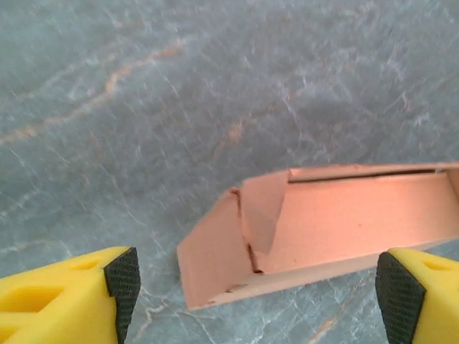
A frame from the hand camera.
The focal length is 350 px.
how far ahead along the gripper direction is the paper box at [349, 222]
Measure in mm. Leave out the unit. Answer: 58
Could you work out how far sideways the hand has to go to line up with the paper box at [349, 222]? Measure in mm. Leave out the unit. Count right as positive. Answer: 41
